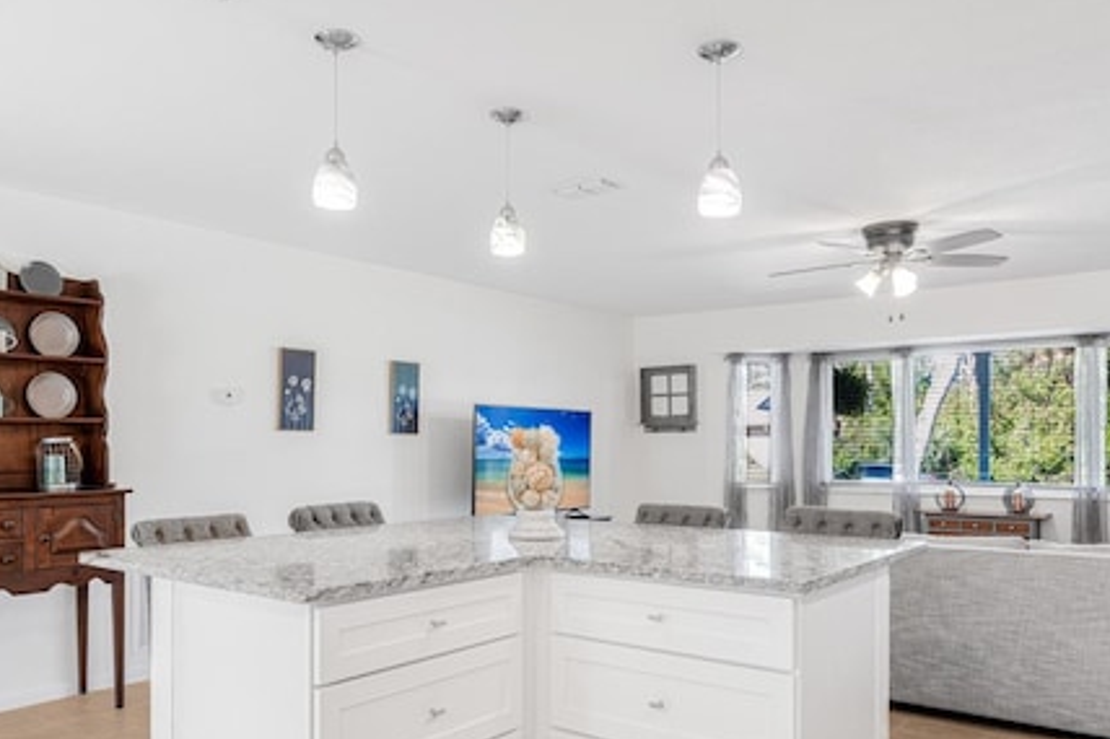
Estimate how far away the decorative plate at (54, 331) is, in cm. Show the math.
Opposite edges: (27, 334), (80, 334)
True size ≈ 24.9 cm
Size in the image = 80 - 27 = 53 px
Focal length ≈ 890 px
Distance from the camera = focal length * true size / size in the image = 890 * 24.9 / 53 = 418.1 cm
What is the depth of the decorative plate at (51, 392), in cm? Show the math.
Opposite edges: (24, 395), (78, 395)
True size ≈ 25.2 cm
Size in the image = 78 - 24 = 54 px
Distance from the camera = focal length * true size / size in the image = 890 * 25.2 / 54 = 415.3 cm
